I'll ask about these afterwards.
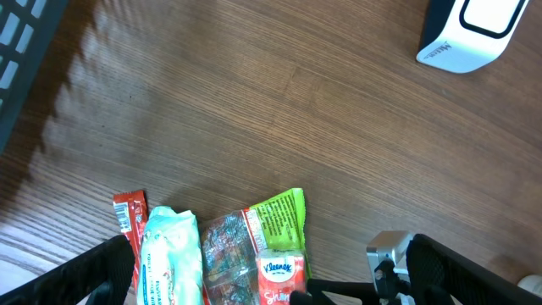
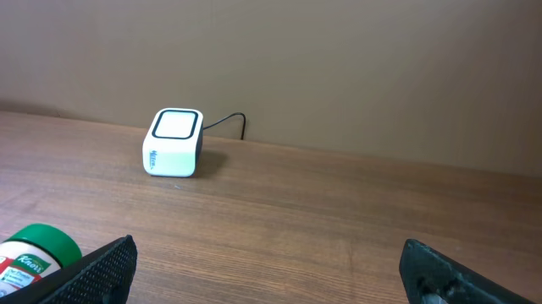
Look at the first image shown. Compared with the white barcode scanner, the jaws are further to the left in the image.
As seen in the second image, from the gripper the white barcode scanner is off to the left.
